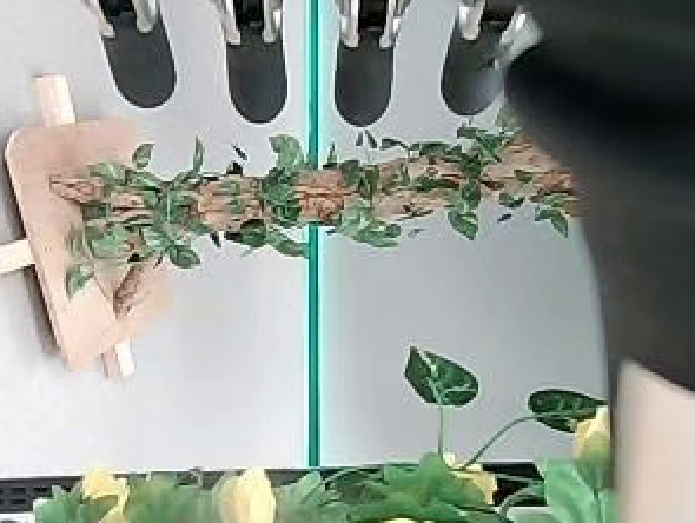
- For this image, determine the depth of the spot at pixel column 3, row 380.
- About 30.5 inches
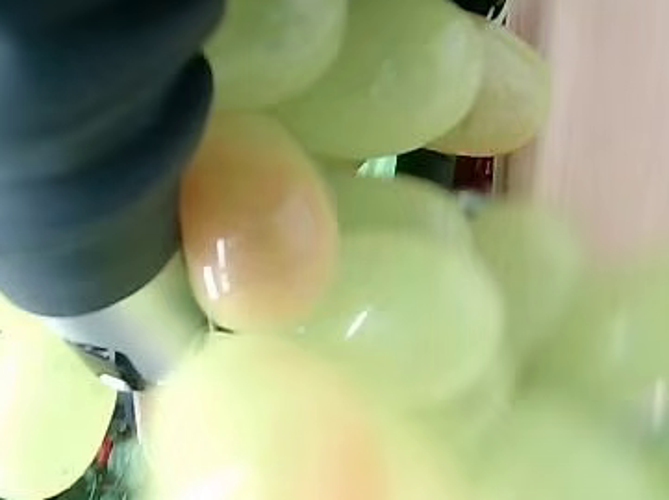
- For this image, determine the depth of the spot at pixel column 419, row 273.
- About 3.3 inches
